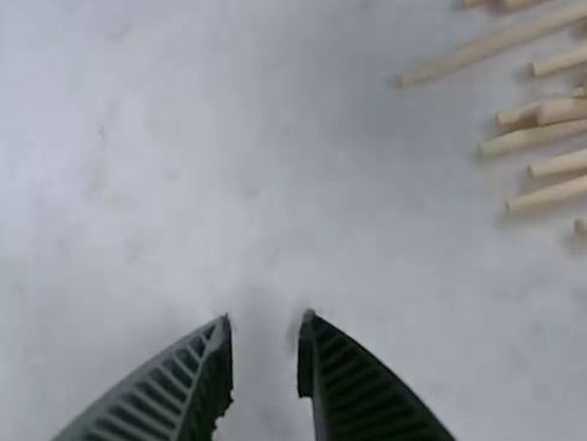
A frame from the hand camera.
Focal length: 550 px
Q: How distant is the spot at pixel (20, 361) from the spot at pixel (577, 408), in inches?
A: About 6.8 in.
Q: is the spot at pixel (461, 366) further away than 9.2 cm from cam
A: Yes.
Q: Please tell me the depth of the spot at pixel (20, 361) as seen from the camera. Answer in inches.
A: I'd say 7.3 in.
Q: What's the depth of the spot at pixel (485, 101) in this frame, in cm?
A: 16.6 cm from the camera.
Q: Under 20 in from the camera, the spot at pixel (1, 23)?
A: Yes.
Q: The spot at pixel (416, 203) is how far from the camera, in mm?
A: I'd estimate 164 mm.
